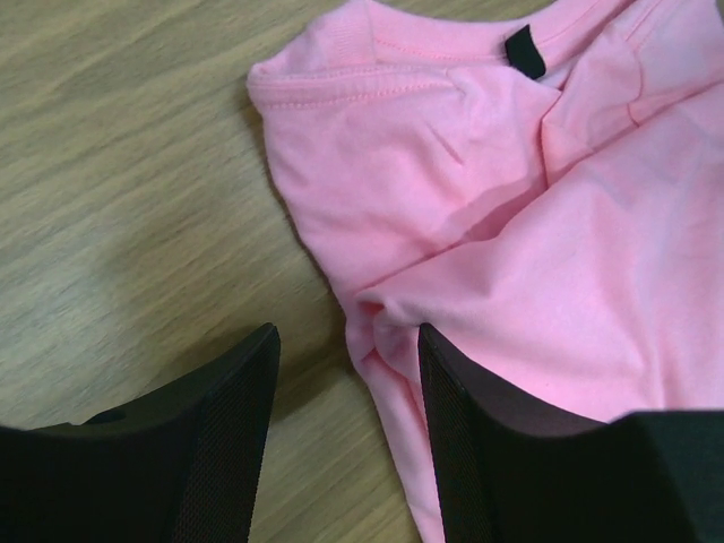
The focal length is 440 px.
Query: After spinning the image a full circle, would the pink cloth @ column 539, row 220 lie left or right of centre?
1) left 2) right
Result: 2
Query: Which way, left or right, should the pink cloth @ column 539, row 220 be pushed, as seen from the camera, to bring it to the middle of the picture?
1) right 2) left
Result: 2
